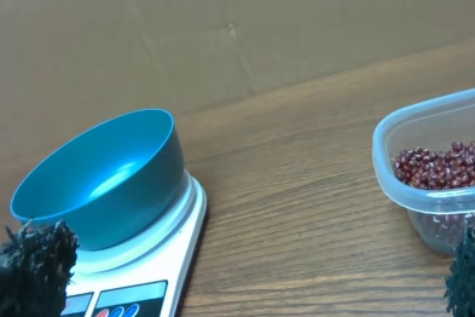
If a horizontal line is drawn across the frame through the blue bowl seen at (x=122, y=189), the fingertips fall below it.
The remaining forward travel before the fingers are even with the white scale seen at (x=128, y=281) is 0.170 m.
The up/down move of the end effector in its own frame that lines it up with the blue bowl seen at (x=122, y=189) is 0.129 m down.
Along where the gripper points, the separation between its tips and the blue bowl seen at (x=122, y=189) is 0.193 m.
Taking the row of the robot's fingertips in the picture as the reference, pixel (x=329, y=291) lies below it.
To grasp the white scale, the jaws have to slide left.
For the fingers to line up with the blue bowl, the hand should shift 0.122 m to the left.
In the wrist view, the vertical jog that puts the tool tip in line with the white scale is 0.210 m down.
